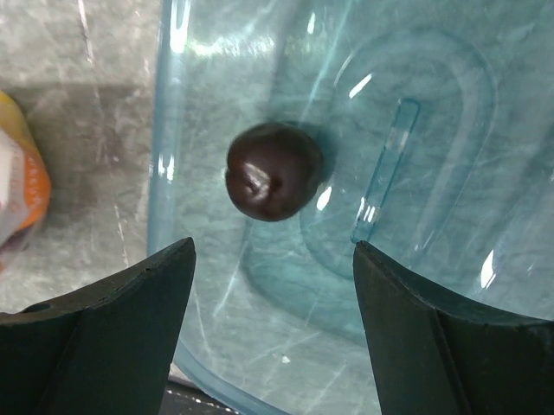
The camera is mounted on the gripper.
The dark round food: how far in front of the fingers, along the direction the hand points?
6.1 cm

